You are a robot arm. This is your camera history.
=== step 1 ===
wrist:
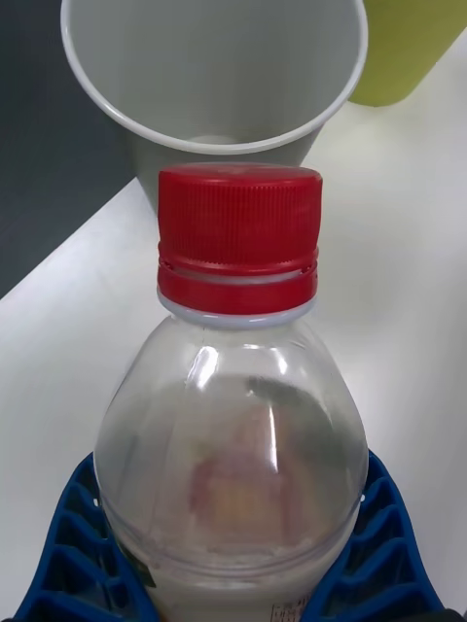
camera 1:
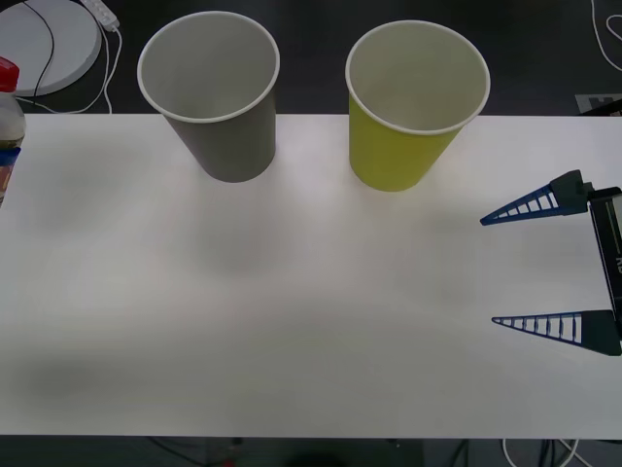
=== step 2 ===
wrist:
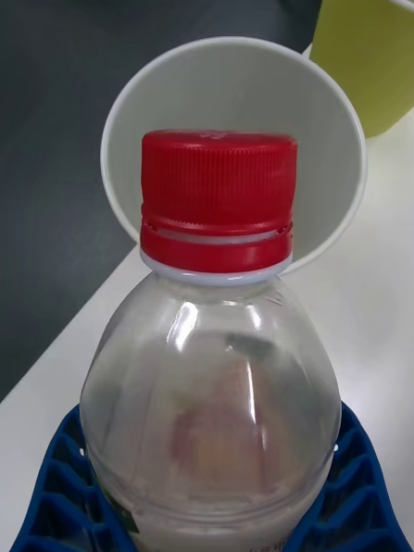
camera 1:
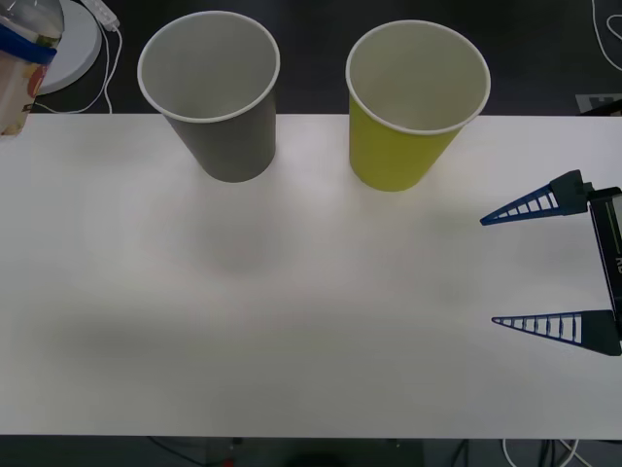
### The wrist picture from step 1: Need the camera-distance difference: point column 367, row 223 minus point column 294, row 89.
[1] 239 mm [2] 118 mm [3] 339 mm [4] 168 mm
2

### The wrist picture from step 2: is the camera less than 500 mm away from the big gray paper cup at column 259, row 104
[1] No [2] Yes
2

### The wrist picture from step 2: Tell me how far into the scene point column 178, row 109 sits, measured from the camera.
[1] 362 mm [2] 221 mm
1

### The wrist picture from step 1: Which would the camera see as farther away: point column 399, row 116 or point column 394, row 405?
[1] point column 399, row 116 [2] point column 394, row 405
1

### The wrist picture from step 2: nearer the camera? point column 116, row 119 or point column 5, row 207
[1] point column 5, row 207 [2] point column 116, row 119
2

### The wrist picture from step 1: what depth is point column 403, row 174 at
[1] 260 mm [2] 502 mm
2

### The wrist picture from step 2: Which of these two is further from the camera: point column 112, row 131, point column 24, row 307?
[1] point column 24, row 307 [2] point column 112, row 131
1

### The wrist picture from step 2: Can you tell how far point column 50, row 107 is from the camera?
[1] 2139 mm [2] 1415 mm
2

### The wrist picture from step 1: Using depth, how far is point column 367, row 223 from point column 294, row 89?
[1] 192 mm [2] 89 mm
1

